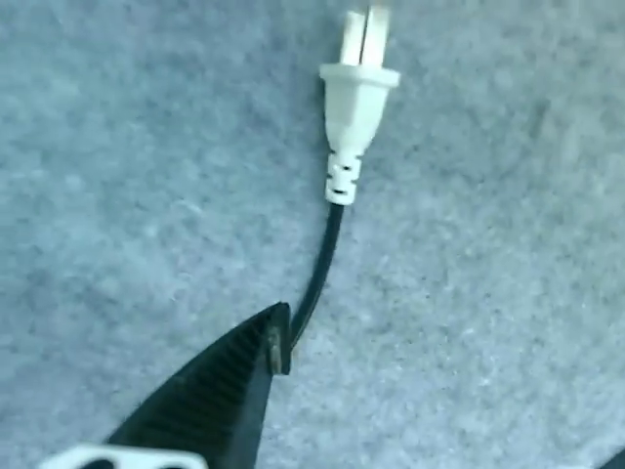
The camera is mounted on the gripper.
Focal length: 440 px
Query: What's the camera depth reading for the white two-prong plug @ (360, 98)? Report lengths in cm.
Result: 12.3cm
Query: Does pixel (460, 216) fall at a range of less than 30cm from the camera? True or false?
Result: true
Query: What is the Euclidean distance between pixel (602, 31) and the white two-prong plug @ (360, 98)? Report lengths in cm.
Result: 8.4cm
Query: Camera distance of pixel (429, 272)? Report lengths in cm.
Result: 14.6cm
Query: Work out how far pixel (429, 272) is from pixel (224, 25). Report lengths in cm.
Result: 9.8cm
